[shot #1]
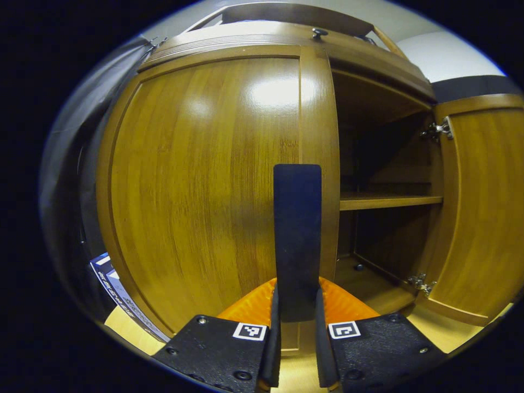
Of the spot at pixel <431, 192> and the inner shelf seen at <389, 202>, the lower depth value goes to the inner shelf seen at <389, 202>.
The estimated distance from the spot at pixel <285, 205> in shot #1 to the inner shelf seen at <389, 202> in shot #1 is 6.5 inches.
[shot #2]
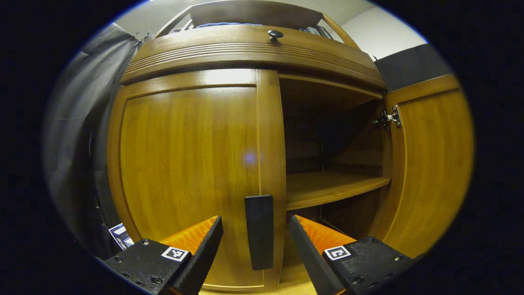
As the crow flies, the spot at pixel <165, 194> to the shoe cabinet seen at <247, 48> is 10.0 inches.
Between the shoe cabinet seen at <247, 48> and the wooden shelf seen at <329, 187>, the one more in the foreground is the shoe cabinet.
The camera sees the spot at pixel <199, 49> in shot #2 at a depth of 6.1 inches.
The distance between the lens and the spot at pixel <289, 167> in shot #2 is 20.5 inches.
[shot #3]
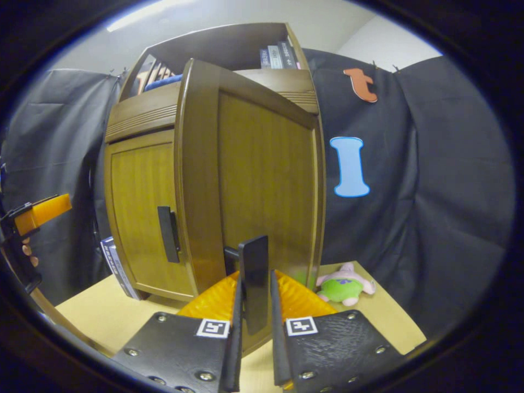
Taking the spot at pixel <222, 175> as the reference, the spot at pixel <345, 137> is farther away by 20.8 inches.
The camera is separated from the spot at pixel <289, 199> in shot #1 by 4.0 inches.
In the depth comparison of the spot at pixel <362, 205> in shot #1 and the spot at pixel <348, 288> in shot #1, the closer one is the spot at pixel <362, 205> in shot #1.
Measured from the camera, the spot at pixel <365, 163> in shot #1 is 17.4 inches away.
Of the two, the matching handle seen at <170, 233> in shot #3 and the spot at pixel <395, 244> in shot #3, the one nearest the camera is the matching handle seen at <170, 233> in shot #3.
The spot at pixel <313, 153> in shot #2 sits 21.1 inches from the camera.
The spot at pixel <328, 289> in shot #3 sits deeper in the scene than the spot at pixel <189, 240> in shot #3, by 13.0 inches.
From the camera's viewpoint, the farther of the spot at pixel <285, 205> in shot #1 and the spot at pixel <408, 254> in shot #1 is the spot at pixel <408, 254> in shot #1.
